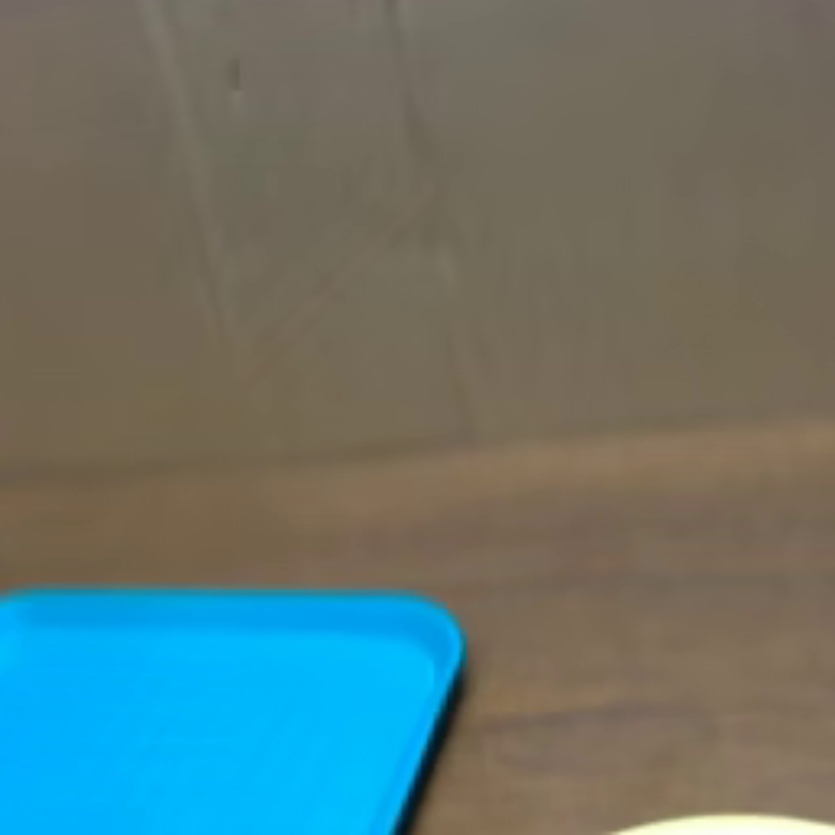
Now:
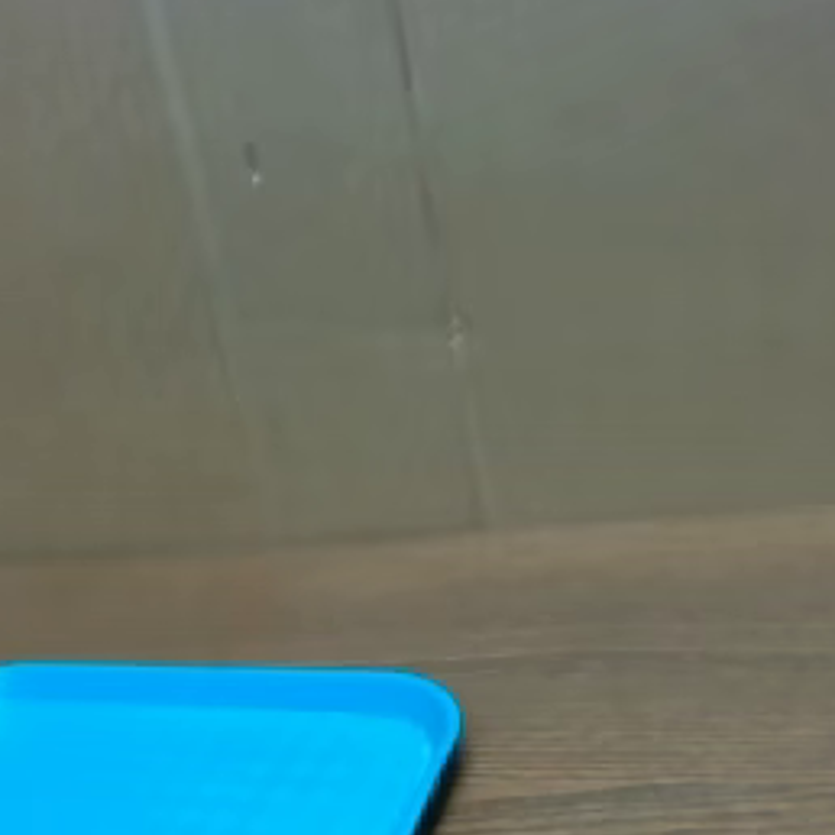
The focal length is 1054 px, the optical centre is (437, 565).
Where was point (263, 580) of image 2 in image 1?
[263, 501]
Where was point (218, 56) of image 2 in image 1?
out of view
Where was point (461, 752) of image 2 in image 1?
[464, 672]
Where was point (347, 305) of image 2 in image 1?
[336, 224]
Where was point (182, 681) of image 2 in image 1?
[193, 608]
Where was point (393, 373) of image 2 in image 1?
[383, 292]
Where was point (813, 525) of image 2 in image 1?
[799, 437]
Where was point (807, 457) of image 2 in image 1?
[794, 369]
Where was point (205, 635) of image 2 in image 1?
[210, 559]
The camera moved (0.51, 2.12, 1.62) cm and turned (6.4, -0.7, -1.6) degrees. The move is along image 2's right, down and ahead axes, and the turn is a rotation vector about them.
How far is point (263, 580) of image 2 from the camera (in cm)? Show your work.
Match in image 1: (263, 501)
Lens distortion: small
Corrected for the turn = (263, 501) rotated by (-6.4, 0.7, 1.6) degrees = (277, 614)
Disparity in y = 614 − 580 = 34 px
Pixels from centre = 614 − 565 = 49 px
Depth = (focal length × move down − pixels from centre × move ahead) / disparity = (1054 × 2.12 − 49 × 1.62) / 34 = (2234.48 − 79.38) / 34 = 2155.1 / 34 = 63.4 cm
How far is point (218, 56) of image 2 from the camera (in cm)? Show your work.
Match in image 1: out of view, so can't triangulate
Estimated depth ≈ 57.1 cm
